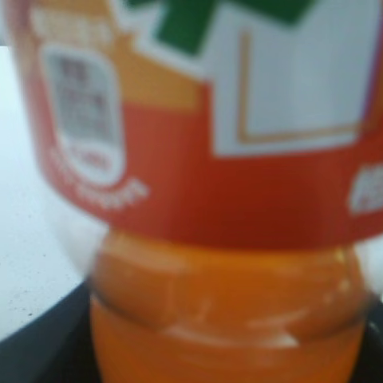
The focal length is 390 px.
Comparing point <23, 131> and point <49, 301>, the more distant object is point <23, 131>.
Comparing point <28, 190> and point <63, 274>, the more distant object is point <28, 190>.
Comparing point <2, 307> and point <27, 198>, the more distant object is point <27, 198>.
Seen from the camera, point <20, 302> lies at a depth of 6.4 inches.
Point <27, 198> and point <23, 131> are 3.4 inches apart.
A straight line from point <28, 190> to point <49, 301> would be 3.4 inches long.
